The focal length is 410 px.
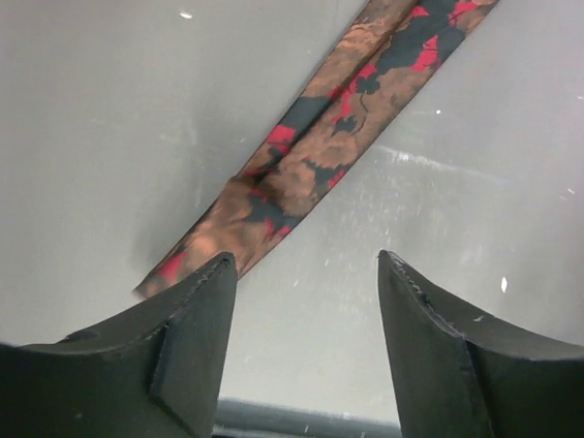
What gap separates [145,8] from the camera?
20.6cm

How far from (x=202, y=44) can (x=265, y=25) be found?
3.5 cm

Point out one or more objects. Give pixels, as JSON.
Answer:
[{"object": "tie", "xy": [340, 125]}]

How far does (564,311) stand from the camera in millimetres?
269

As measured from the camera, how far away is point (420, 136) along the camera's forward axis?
0.23 meters

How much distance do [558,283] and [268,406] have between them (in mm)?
212

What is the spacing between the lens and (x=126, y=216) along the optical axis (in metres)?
0.23

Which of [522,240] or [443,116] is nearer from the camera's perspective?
[443,116]

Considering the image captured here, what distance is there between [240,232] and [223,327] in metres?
0.08

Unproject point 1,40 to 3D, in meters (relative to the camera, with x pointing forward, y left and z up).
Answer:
(0.207, 0.149, 0.091)

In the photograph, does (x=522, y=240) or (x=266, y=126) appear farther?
(x=522, y=240)

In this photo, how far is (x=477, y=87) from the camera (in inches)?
8.87

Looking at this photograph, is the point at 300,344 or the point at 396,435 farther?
the point at 396,435

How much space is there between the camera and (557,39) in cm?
22.0

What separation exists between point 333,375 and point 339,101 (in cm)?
17.8

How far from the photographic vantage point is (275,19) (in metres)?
0.21

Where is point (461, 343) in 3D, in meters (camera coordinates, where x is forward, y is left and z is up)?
(0.069, -0.029, -0.021)

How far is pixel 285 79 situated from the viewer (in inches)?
8.62
